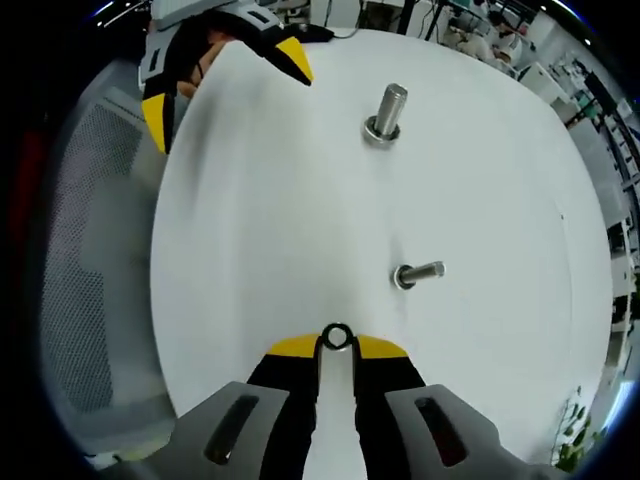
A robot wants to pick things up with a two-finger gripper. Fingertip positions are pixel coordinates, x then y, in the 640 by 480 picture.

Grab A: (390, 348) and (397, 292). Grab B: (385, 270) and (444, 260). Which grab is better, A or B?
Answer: B

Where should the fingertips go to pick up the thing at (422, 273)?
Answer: [[414, 244], [417, 304]]

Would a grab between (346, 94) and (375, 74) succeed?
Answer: No

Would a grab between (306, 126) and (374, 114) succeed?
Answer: No

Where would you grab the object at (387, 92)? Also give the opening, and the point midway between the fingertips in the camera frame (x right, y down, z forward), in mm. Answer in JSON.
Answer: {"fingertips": [[366, 108], [409, 124]], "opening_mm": 40, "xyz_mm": [53, -113, 156]}

